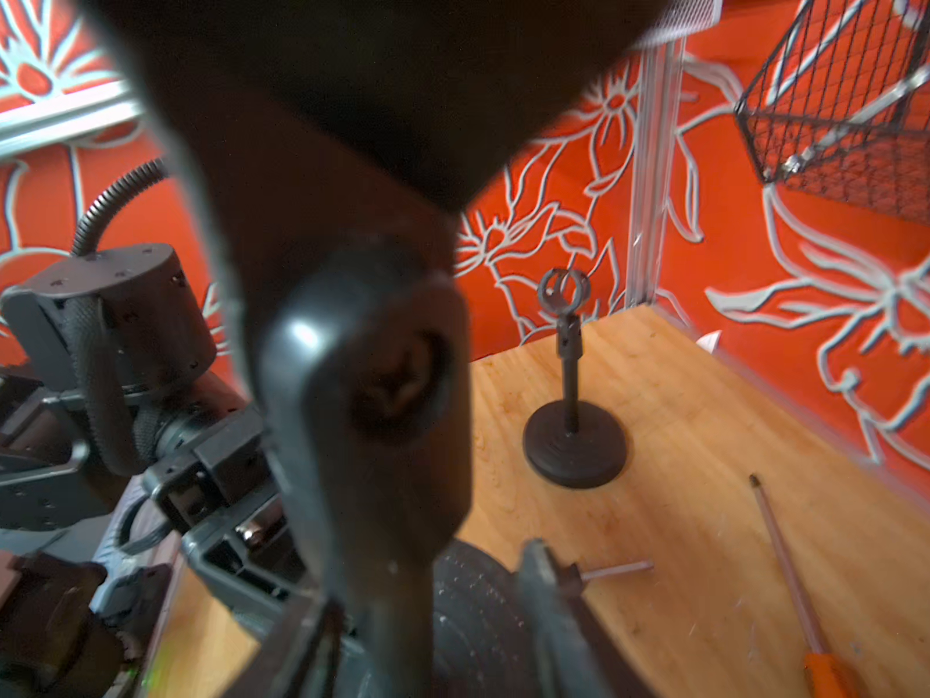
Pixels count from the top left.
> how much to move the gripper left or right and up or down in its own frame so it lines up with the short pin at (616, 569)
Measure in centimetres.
right by 16.0, down by 24.1
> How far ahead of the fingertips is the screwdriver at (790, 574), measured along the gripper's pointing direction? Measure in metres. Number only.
0.148
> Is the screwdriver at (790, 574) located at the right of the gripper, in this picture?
Yes
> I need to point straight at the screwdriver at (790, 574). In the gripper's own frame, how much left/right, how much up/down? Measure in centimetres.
right by 29.0, down by 21.8
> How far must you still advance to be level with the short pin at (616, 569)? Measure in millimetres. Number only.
168
